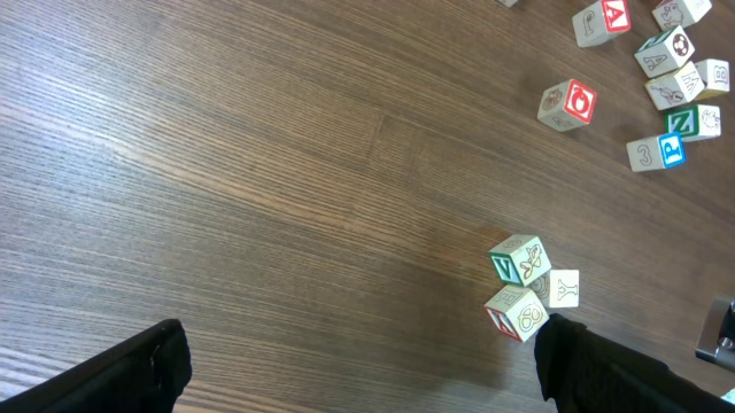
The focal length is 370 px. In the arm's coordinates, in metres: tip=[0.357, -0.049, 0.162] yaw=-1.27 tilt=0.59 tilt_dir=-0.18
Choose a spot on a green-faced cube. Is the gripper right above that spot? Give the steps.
Green-faced cube: pixel (519, 258)
Spot straight below the gripper: (291, 269)
Gap right in the picture ~ 0.168 m
Gap up in the picture ~ 0.008 m
Picture right, in the arm's axes = (cos(yaw), sin(yaw)) = (cos(-1.27), sin(-1.27)) = (0.296, -0.955)
Picture up, in the arm's axes = (-sin(yaw), cos(yaw)) = (0.955, 0.296)
Move = gap right * picture right + gap up * picture up = 0.168 * (0.296, -0.955) + 0.008 * (0.955, 0.296) = (0.057, -0.158) m
New position = tip + move = (0.357, -0.049) + (0.057, -0.158) = (0.414, -0.207) m
Distance to move = sqrt(0.057**2 + (-0.158)**2) = 0.168 m
Lined up (within 0.02 m)? 0.168 >= 0.02, so no
